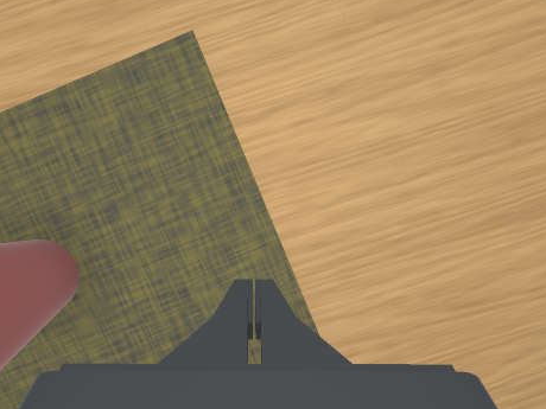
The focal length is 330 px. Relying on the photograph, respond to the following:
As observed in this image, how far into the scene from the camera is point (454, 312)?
0.27 m

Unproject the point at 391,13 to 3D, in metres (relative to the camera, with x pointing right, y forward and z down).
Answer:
(0.082, 0.248, -0.136)

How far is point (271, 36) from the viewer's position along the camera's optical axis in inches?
9.45

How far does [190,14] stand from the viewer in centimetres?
23.3

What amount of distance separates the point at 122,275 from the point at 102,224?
0.04 meters

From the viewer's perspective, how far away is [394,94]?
9.92 inches

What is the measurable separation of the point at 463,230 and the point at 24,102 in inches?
13.16

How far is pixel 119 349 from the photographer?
0.24 m

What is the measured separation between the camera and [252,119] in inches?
9.53

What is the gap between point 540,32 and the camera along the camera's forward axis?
0.26 m

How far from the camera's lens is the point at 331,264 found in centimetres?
25.5

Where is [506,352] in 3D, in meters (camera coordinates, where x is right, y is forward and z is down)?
(0.181, 0.275, 0.116)

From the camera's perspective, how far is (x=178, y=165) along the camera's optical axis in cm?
23.8

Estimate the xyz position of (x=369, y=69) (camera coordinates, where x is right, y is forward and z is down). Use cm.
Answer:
(6.8, 24.9, -9.7)
